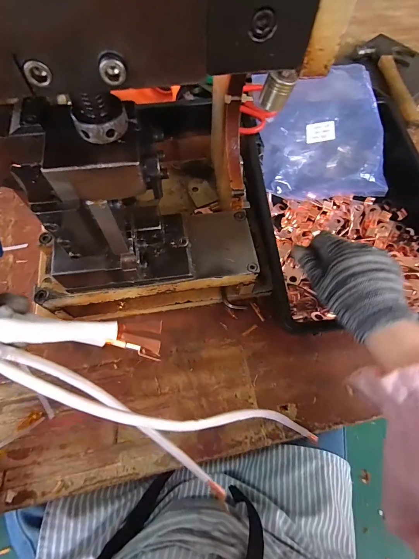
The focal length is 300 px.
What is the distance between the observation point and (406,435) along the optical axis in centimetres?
24.4

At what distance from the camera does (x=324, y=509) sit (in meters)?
0.44

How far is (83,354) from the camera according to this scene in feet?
1.24

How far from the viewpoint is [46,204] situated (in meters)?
0.19

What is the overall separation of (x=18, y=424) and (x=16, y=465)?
1.61 inches

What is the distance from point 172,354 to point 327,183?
33.2 cm

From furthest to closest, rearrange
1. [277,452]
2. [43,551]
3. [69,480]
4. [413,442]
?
[277,452] → [43,551] → [69,480] → [413,442]

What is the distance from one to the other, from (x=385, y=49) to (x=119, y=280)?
2.143ft

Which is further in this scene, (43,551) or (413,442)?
(43,551)

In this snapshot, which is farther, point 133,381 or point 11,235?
point 11,235

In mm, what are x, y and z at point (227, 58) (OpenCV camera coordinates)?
(8, -101, 136)

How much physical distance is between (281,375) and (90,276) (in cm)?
25.0

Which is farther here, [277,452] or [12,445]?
[277,452]

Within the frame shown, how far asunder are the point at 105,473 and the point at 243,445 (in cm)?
15.3

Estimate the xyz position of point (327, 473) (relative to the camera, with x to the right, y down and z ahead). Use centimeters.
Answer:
(18.9, 31.0, 47.4)

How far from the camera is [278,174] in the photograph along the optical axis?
1.460ft

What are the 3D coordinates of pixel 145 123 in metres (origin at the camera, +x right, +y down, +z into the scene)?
(-0.102, -0.248, 0.473)

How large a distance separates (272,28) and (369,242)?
0.37m

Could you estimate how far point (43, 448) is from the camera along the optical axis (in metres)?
0.33

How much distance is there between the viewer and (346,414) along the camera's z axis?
35.0 centimetres

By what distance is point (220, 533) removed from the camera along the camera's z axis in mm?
356

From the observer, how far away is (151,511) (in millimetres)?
413

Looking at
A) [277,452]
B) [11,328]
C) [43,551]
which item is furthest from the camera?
[277,452]
